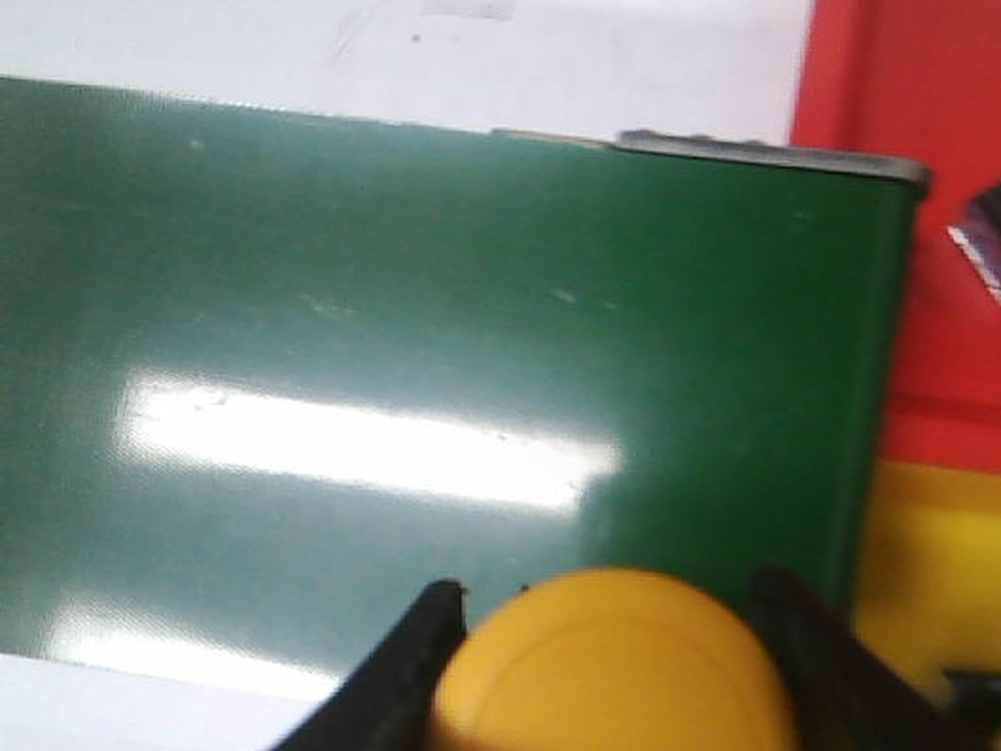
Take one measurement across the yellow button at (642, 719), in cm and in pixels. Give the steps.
Actual size ≈ 3.4 cm
Edges: (432, 719), (790, 719)
Size in the image = 790 − 432 = 358 px
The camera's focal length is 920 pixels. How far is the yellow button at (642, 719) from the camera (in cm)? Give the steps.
Distance = focal length × actual size ÷ size in the image = 920 × 3.4 ÷ 358 = 8.7 cm
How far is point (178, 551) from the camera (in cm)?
23.1
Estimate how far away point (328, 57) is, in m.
0.318
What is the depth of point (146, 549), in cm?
23.1
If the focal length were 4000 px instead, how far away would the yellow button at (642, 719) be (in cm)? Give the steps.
Distance = focal length × actual size ÷ size in the image = 4000 × 3.4 ÷ 358 = 38.0 cm
